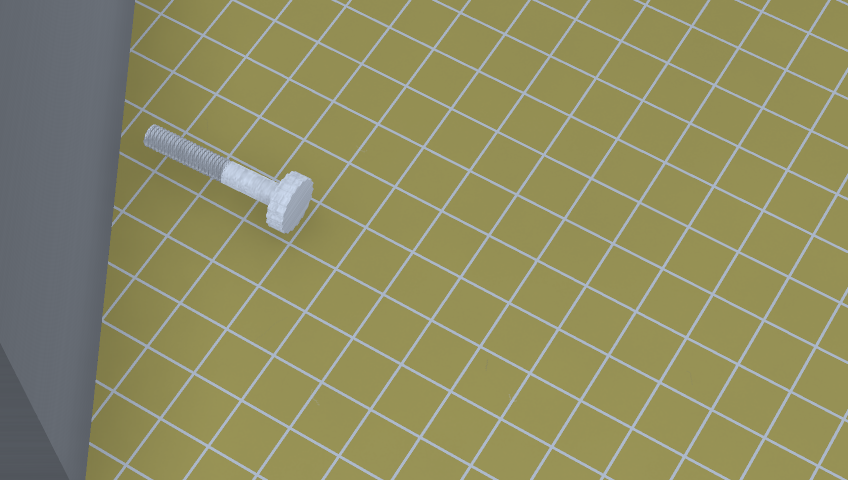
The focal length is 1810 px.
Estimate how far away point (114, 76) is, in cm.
58.4
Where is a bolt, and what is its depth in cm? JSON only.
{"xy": [239, 178], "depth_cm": 57.0}
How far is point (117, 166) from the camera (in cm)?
58.8
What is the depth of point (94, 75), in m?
0.551
